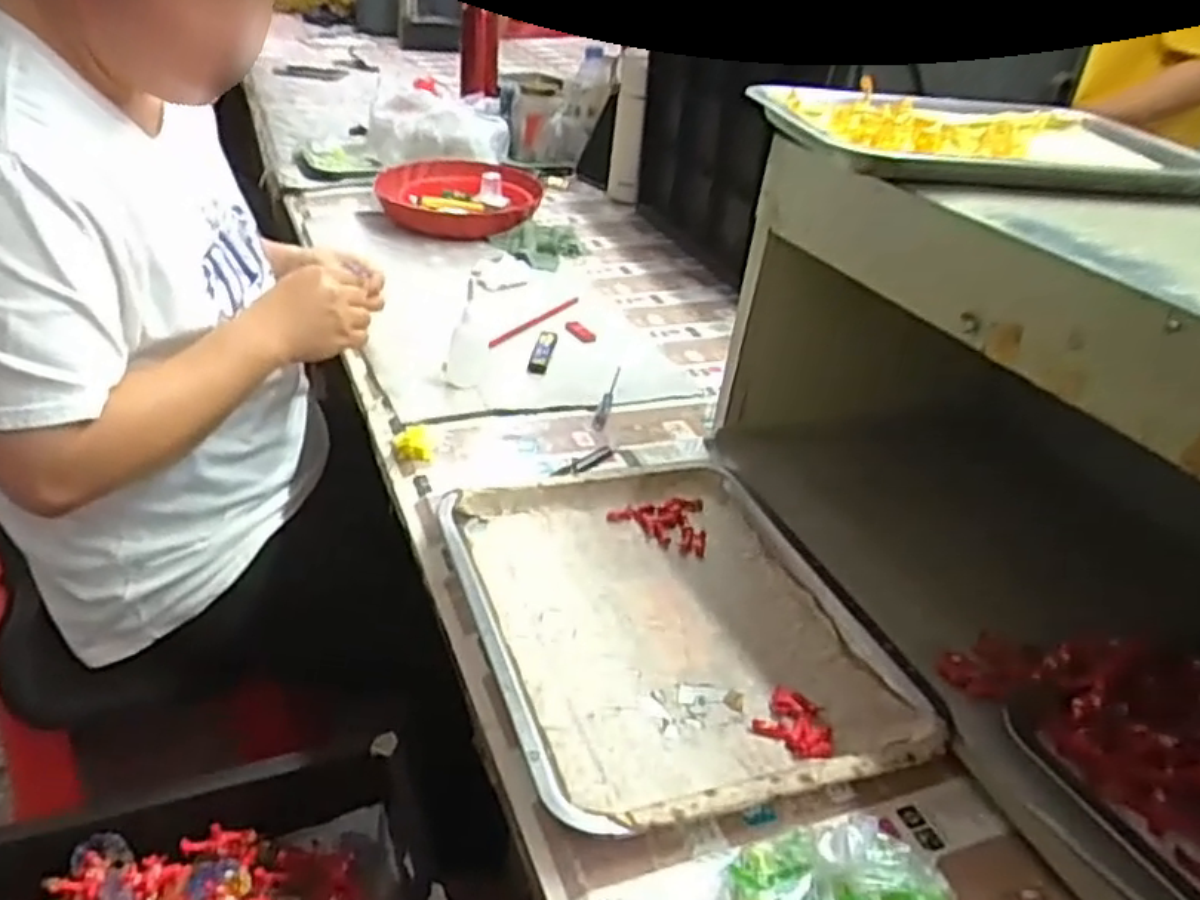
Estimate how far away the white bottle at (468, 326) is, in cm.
86.8
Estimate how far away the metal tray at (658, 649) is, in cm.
60.5
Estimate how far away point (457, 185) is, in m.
1.294
